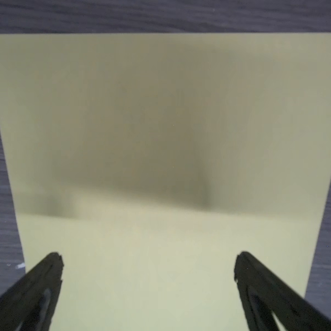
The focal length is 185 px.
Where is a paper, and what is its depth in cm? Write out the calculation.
Pixel: (162, 129)
Opposite edges: (10, 182), (330, 181)
Apparent size = sqrt((330 - 10)**2 + (182 - 181)**2) = 320 px
Real size ~ 19.7 cm
Distance from the camera = focal length * real size / apparent size = 185 * 19.7 / 320 = 11.4 cm
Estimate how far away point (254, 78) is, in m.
0.101
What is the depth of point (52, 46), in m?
0.096
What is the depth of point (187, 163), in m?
0.111
